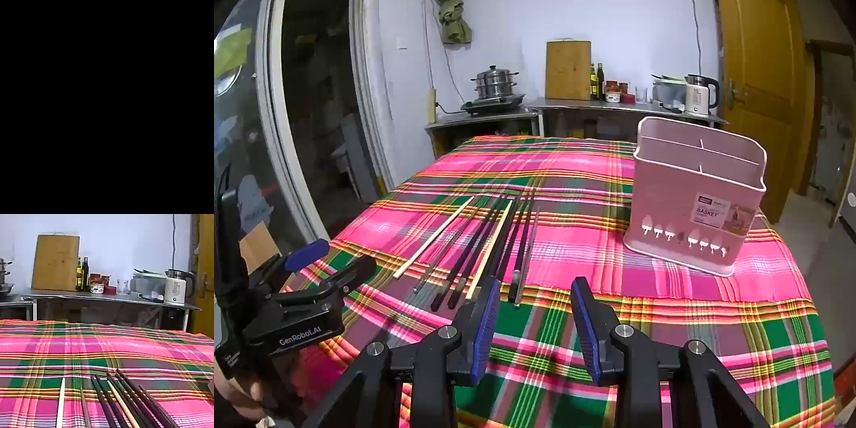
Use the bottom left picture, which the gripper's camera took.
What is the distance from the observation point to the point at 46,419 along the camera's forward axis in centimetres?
24.0

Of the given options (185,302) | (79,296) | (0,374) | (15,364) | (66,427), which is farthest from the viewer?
(185,302)

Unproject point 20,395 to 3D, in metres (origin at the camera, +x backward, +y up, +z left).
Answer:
(-0.281, -0.097, 0.115)

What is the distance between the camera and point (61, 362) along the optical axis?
0.404m

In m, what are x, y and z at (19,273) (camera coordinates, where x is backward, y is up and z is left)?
(-1.646, 0.385, 0.637)

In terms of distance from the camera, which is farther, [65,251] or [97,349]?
[65,251]

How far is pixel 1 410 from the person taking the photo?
0.242 meters

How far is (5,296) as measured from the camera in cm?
127.3

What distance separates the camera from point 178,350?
1.839 ft

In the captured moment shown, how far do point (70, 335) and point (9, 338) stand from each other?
15.6 cm

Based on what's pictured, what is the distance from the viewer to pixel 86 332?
0.621m

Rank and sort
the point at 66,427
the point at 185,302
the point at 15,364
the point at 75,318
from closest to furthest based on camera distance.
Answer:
the point at 66,427 → the point at 15,364 → the point at 185,302 → the point at 75,318

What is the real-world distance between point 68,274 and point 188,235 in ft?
3.663

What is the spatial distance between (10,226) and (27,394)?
1.642 metres

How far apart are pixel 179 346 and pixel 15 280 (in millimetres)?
1415

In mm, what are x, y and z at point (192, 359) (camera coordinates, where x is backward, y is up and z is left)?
(-506, -78, -200)

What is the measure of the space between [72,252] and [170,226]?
884mm

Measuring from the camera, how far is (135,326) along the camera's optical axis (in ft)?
5.793

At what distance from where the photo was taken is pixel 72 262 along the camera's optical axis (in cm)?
165.9

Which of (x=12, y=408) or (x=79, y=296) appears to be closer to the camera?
(x=12, y=408)

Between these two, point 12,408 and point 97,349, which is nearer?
point 12,408

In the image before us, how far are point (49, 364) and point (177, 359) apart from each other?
275 mm

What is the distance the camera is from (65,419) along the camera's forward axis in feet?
0.800
